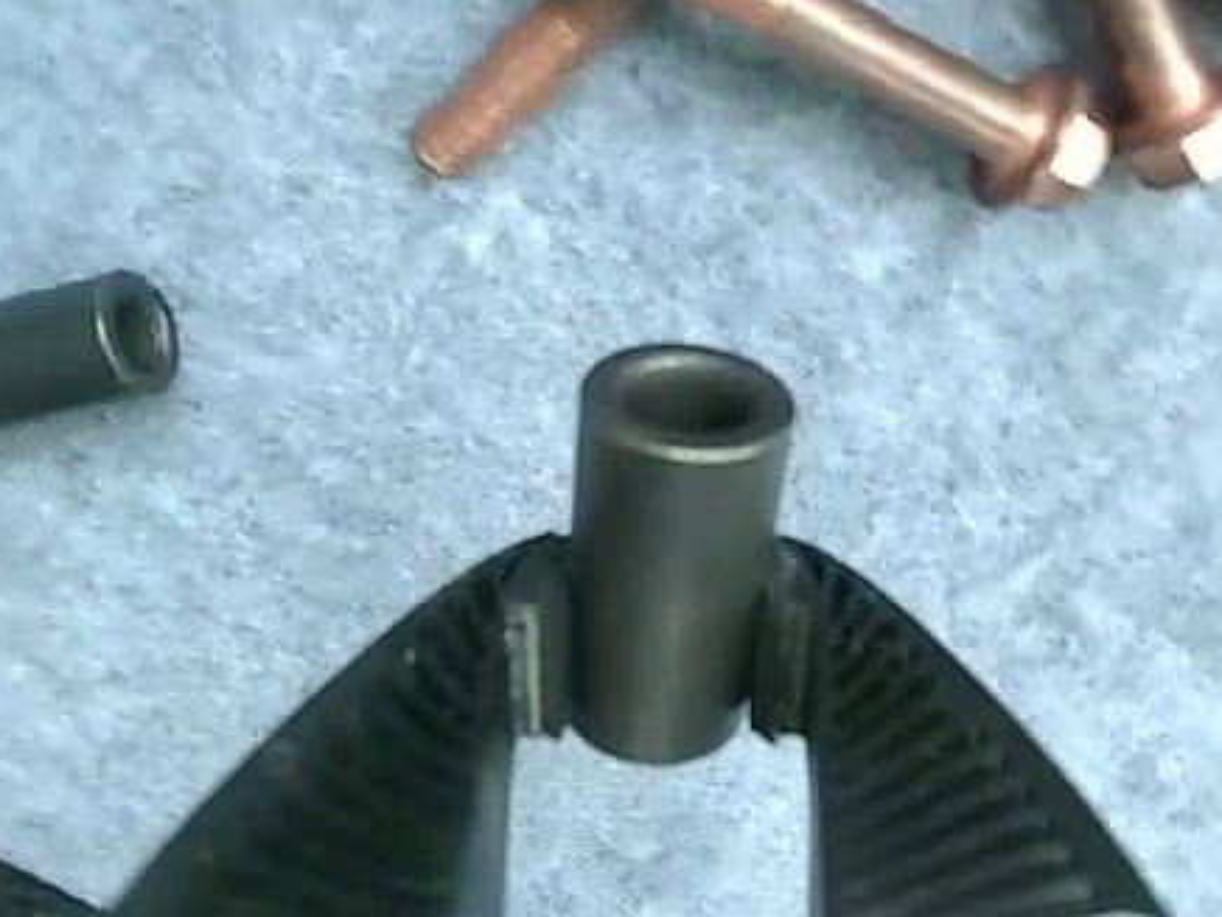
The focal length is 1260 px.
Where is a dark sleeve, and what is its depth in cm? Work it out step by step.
Pixel: (682, 534)
Edge pixels: (643, 760), (695, 346)
Apparent span = √((695 - 643)² + (760 - 346)²) = 417 px
True span ≈ 3.8 cm
Depth = focal length · true span / apparent span = 1260 · 3.8 / 417 = 11.5 cm
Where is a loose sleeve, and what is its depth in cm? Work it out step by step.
Pixel: (32, 354)
Edge pixels: (11, 297), (38, 417)
Apparent span = √((38 - 11)² + (417 - 297)²) = 123 px
True span ≈ 1.6 cm
Depth = focal length · true span / apparent span = 1260 · 1.6 / 123 = 16.4 cm
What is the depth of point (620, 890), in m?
0.223
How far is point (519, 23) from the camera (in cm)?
15.7
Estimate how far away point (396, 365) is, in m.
0.182
